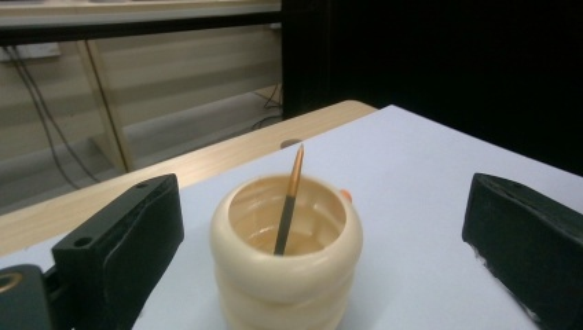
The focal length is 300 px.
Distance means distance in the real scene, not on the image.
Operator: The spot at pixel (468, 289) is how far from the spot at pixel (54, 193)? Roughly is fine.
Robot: 160 cm
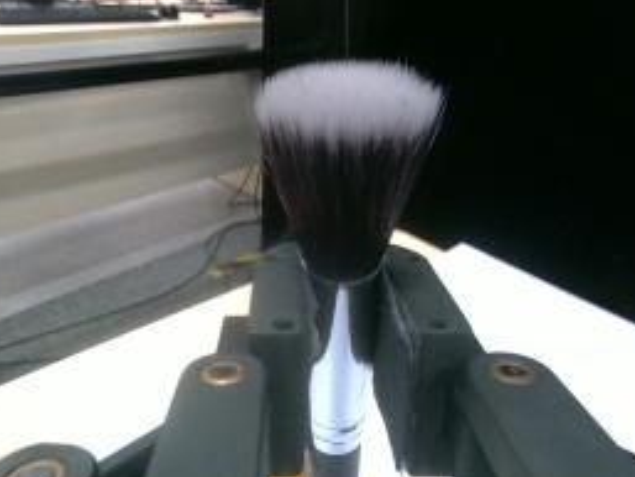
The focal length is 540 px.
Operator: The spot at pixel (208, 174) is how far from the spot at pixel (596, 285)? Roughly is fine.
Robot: 124 cm
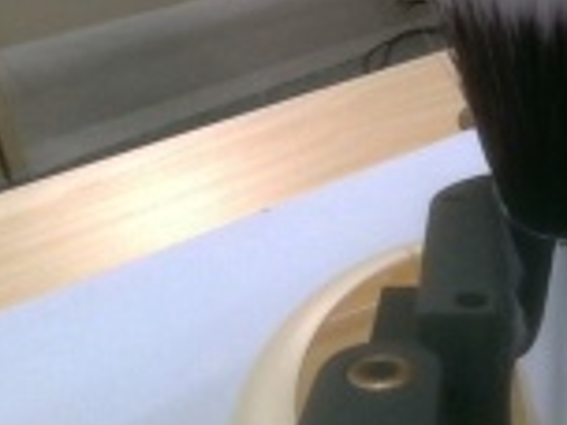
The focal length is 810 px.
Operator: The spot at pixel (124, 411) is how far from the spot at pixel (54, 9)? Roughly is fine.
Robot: 129 cm
